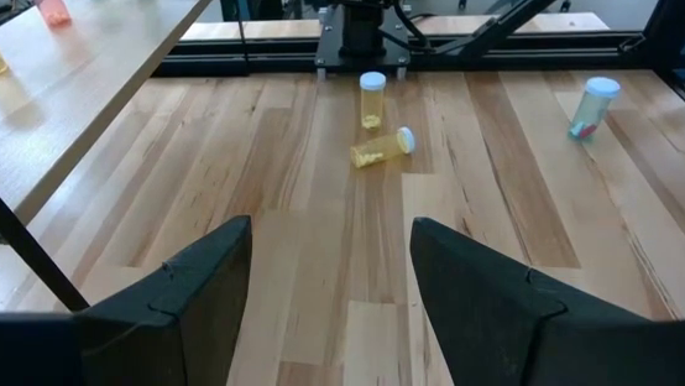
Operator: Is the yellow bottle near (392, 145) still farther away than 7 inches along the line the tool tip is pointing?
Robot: Yes
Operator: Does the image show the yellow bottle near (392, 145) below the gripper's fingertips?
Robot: No
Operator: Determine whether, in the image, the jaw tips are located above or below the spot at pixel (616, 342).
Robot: Above
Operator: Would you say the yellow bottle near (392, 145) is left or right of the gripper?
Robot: Right
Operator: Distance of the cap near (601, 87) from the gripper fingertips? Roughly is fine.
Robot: 15 inches
